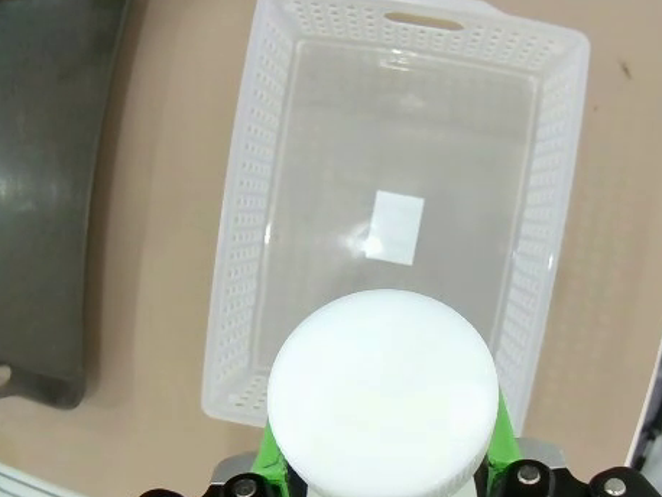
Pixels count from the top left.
which one closer to camera, the point at (599, 2) or the point at (93, 434)?
For the point at (599, 2) versus the point at (93, 434), closer to the camera is the point at (599, 2).
which one closer to camera, the point at (289, 444) or the point at (574, 359)?
For the point at (289, 444) versus the point at (574, 359), closer to the camera is the point at (289, 444).
Guess how far the point at (305, 299) is from the lens.
The camera's distance to the point at (305, 299) comes out to 0.399 m.
Work out how far the point at (620, 226) is from the camera's viewpoint.
The point at (620, 226) lies at roughly 0.367 m from the camera.
I want to know how far the point at (289, 444) is from the point at (620, 226).
Measured point to point, the point at (289, 444) and the point at (620, 226) are 0.357 m apart.
depth from camera for the point at (236, 80)
As far as I can tell, the point at (236, 80) is 0.395 m from the camera.
How far from the point at (305, 299) is the point at (599, 2)?
The estimated distance from the point at (305, 299) to the point at (599, 2) is 0.338 m.
